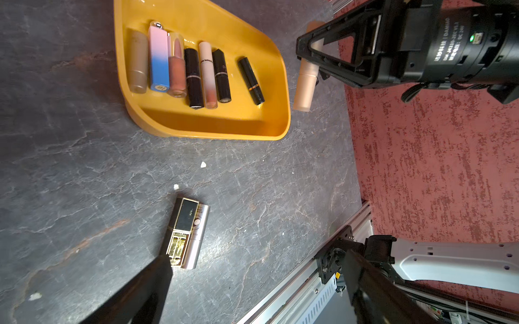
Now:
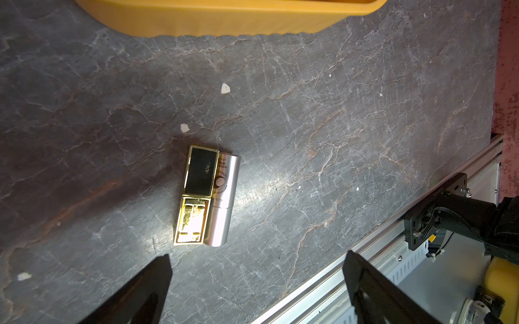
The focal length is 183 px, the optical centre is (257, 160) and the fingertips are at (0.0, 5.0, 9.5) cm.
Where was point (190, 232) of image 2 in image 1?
[173, 257]
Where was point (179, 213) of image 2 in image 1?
[168, 243]
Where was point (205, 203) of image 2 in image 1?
[186, 236]
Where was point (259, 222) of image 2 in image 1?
[217, 256]
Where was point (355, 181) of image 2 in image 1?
[281, 228]
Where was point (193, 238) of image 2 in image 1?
[175, 262]
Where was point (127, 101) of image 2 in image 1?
[144, 169]
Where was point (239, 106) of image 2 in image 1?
[210, 175]
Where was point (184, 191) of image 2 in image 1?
[174, 227]
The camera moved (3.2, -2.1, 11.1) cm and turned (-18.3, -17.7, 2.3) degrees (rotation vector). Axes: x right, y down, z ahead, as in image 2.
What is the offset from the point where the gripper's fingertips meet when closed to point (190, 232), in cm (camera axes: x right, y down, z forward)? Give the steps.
Same point in image 1: (173, 257)
Lens distortion: small
Corrected for the turn = (173, 257) rotated by (18.3, 17.7, -2.3) degrees = (242, 188)
Shift in x = 242 − 190 = 52 px
Pixels from centre = 242 − 257 = -15 px
Depth = (focal length × move right − pixels from centre × move ahead) / shift = (183 × 3.2 − (-15) × 11.1) / 52 = (585.6 − (-166.5)) / 52 = 752.1 / 52 = 14.5 cm
Right of the camera ≈ -5.3 cm
Down from the camera ≈ 5.4 cm
From the fingertips = (right, down, depth) − fingertips = (-5.3, 5.4, 14.5) − (0.0, 5.0, 9.5) = (-5.3, 0.4, 5.0) cm
Between the fingers? no
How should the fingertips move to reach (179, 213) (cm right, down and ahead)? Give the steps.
Same point in image 1: (168, 243)
Lens distortion: small
Corrected for the turn = (168, 243) rotated by (18.3, 17.7, -2.3) degrees = (237, 177)
Shift in x = 237 − 179 = 58 px
Pixels from centre = 237 − 257 = -20 px
Depth = (focal length × move right − pixels from centre × move ahead) / shift = (183 × 3.2 − (-20) × 11.1) / 58 = (585.6 − (-222)) / 58 = 807.6 / 58 = 13.9 cm
Right of the camera ≈ -6.0 cm
Down from the camera ≈ 3.8 cm
From the fingertips = (right, down, depth) − fingertips = (-6.0, 3.8, 13.9) − (0.0, 5.0, 9.5) = (-6.0, -1.2, 4.4) cm
Between the fingers? no
